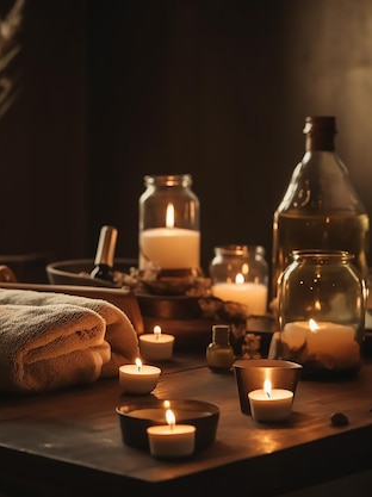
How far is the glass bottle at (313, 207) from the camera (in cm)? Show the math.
Edge pixels: (334, 117), (272, 298)
Real span ≈ 20.8 cm
Apparent span = √((334 − 272)² + (298 − 117)²) = 191 px
Focal length ≈ 1580 px
Depth = focal length × real span ÷ apparent span = 1580 × 20.8 ÷ 191 = 172.1 cm
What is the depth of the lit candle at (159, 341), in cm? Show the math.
Edge pixels: (156, 325), (156, 362)
Real span ≈ 3.7 cm
Apparent span = 362 − 325 = 37 px
Depth = focal length × real span ÷ apparent span = 1580 × 3.7 ÷ 37 = 158.0 cm
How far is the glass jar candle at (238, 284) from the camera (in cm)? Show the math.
Edge pixels: (249, 245), (249, 315)
Real span ≈ 8.2 cm
Apparent span = 315 − 245 = 70 px
Depth = focal length × real span ÷ apparent span = 1580 × 8.2 ÷ 70 = 185.1 cm
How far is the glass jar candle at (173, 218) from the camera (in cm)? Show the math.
Edge pixels: (170, 175), (168, 270)
Real span ≈ 11.2 cm
Apparent span = √((170 − 168)² + (270 − 175)²) = 95 px
Depth = focal length × real span ÷ apparent span = 1580 × 11.2 ÷ 95 = 186.3 cm
